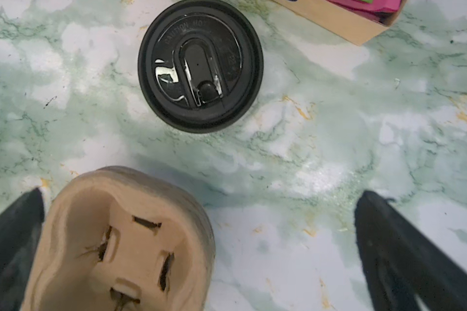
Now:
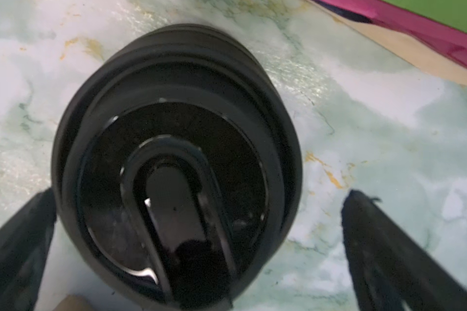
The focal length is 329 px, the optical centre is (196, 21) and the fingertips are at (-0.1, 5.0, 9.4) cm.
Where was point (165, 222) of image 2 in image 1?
[193, 71]
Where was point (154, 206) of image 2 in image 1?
[188, 63]
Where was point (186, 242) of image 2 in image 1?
[202, 81]
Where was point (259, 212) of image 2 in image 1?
[238, 68]
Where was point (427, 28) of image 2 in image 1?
out of view
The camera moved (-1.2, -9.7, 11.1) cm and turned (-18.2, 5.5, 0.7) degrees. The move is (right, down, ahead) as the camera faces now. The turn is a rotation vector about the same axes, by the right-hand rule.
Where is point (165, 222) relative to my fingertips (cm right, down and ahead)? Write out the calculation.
In image 1: (193, 71)
Lens distortion: small
Corrected for the turn = (193, 71) rotated by (18.2, -5.5, -0.7) degrees = (161, -34)
Disparity in y = -34 - 222 = -256 px
Pixels from centre = -34 - 21 = -55 px
Depth = (focal length * move down - pixels from centre * move ahead) / disparity = (329 * (-9.7) - (-55) * 11.1) / (-256) = (-3191.3 - (-610.5)) / (-256) = -2580.8 / (-256) = 10.1 cm
Right of the camera ≈ -1.0 cm
Down from the camera ≈ 5.8 cm
From the fingertips = (right, down, depth) - fingertips = (-1.0, 5.8, 10.1) - (-0.1, 5.0, 9.4) = (-0.9, 0.8, 0.7) cm
Is that point where the fingertips would close? yes
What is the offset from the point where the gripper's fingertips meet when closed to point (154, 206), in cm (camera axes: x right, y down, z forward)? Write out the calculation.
In image 1: (188, 63)
Lens distortion: small
Corrected for the turn = (188, 63) rotated by (18.2, -5.5, -0.7) degrees = (156, -42)
Disparity in y = -42 - 206 = -248 px
Pixels from centre = -42 - 21 = -63 px
Depth = (focal length * move down - pixels from centre * move ahead) / disparity = (329 * (-9.7) - (-63) * 11.1) / (-248) = (-3191.3 - (-699.3)) / (-248) = -2492 / (-248) = 10.0 cm
Right of the camera ≈ -1.3 cm
Down from the camera ≈ 5.3 cm
From the fingertips = (right, down, depth) - fingertips = (-1.3, 5.3, 10.0) - (-0.1, 5.0, 9.4) = (-1.2, 0.3, 0.6) cm
Is that point where the fingertips would close? yes
